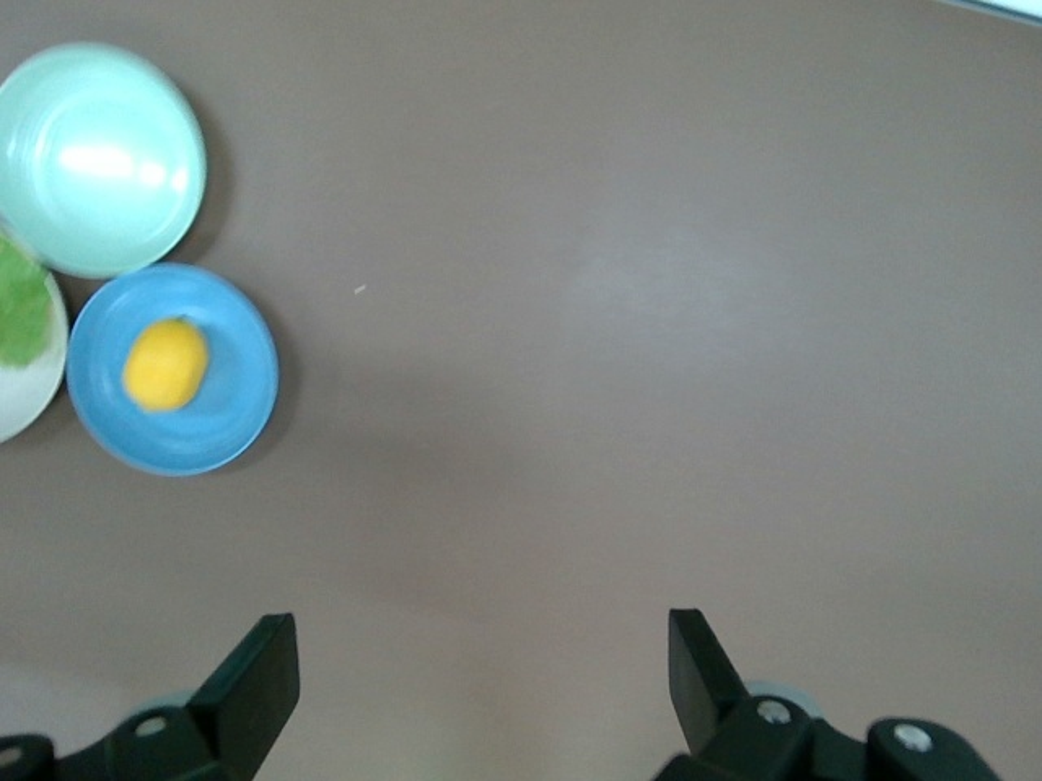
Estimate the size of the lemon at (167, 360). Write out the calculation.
Actual size: about 8.8 cm
Edges: (147, 411), (183, 321)
Size in the image = sqrt((183 - 147)^2 + (411 - 321)^2) = 97 px
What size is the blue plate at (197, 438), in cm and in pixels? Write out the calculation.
Actual size: about 20.3 cm
Edges: (172, 264), (172, 474)
Size in the image = 474 - 264 = 210 px
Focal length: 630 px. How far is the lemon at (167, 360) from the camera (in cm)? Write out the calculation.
Depth = focal length * actual size / size in the image = 630 * 8.8 / 97 = 57.2 cm
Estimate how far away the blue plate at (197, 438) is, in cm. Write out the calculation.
Depth = focal length * actual size / size in the image = 630 * 20.3 / 210 = 60.9 cm
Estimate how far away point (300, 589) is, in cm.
64.8
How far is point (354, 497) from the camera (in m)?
0.634
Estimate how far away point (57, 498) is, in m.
0.640
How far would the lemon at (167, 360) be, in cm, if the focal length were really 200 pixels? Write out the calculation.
Depth = focal length * actual size / size in the image = 200 * 8.8 / 97 = 18.1 cm
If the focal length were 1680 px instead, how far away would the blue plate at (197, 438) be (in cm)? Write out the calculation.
Depth = focal length * actual size / size in the image = 1680 * 20.3 / 210 = 162.4 cm
